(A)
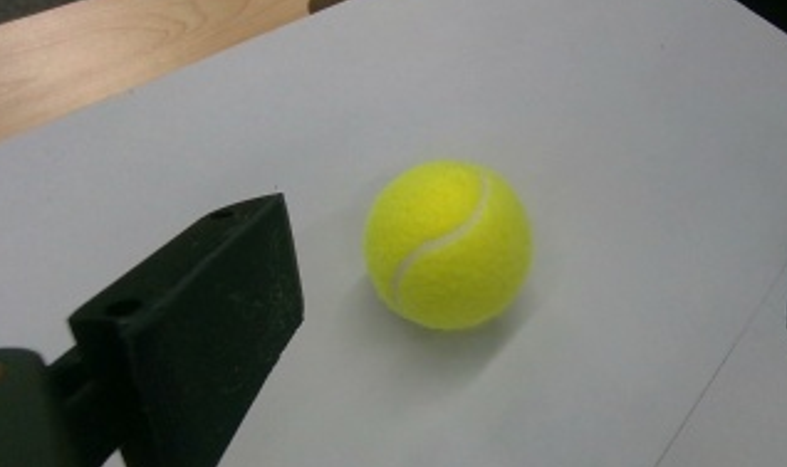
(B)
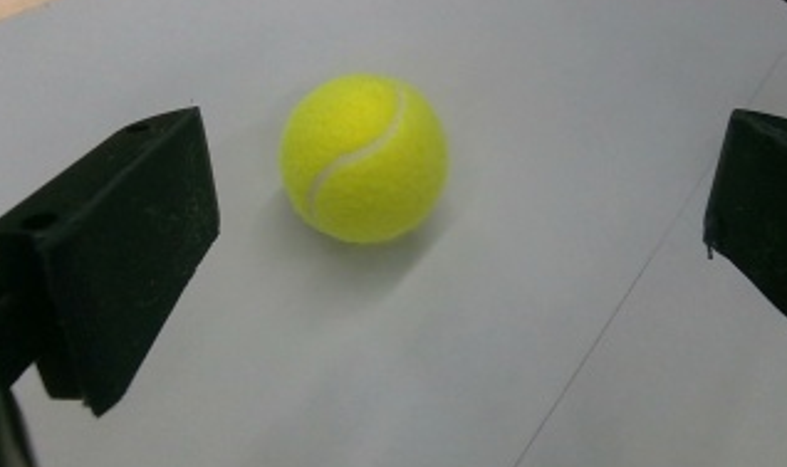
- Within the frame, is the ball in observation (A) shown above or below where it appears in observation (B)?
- Below
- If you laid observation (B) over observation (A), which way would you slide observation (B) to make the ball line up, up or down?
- Down
